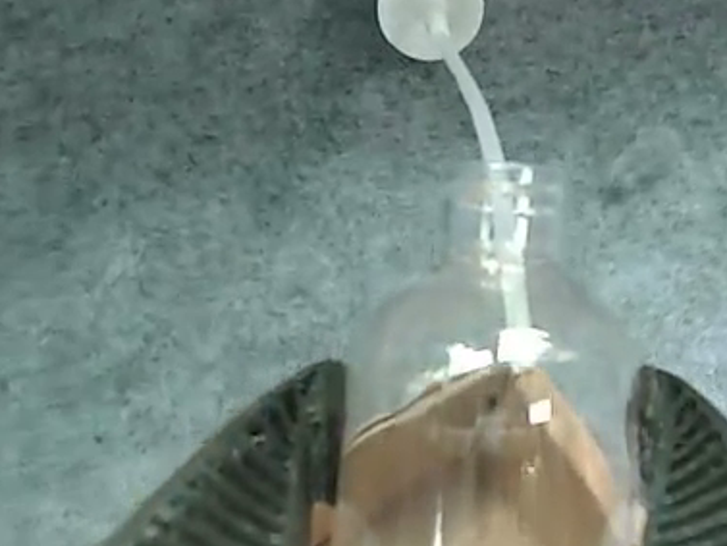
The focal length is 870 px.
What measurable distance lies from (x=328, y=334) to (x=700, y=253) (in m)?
0.09

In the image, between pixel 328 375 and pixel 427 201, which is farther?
pixel 427 201

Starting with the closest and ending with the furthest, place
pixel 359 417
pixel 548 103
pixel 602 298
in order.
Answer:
pixel 359 417 < pixel 602 298 < pixel 548 103

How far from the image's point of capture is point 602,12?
0.22 metres

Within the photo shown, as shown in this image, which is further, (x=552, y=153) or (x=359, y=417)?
(x=552, y=153)

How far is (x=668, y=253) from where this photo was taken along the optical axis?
0.639ft

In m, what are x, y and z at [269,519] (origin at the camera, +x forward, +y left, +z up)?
(0.100, 0.010, -0.027)

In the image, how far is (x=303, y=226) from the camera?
0.654 feet

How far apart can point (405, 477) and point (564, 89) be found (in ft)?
0.42

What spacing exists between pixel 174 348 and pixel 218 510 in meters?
0.09

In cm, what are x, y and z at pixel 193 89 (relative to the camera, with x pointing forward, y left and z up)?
(21.4, 4.0, 4.4)

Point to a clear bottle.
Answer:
[486,346]

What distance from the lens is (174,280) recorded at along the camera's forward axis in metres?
0.20

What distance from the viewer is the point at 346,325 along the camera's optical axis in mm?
190

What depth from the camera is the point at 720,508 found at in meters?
0.10

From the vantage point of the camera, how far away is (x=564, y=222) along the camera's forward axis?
19.8cm

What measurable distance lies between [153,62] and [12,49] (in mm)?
33

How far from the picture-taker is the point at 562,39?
219 mm
